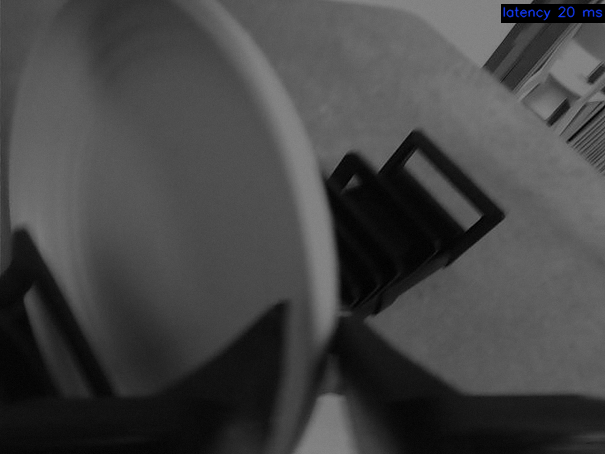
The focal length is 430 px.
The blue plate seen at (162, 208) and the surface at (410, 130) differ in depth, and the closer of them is the blue plate seen at (162, 208).
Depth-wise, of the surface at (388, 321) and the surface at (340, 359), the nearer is the surface at (340, 359).
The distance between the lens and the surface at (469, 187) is 0.403 metres.
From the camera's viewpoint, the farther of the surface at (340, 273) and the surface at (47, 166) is the surface at (340, 273).
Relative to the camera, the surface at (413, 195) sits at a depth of 0.434 metres.
